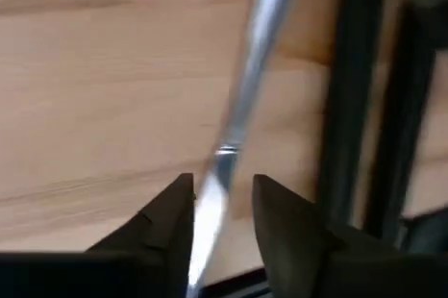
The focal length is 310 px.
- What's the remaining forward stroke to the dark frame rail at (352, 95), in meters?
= 0.089
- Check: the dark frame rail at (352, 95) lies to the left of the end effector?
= no
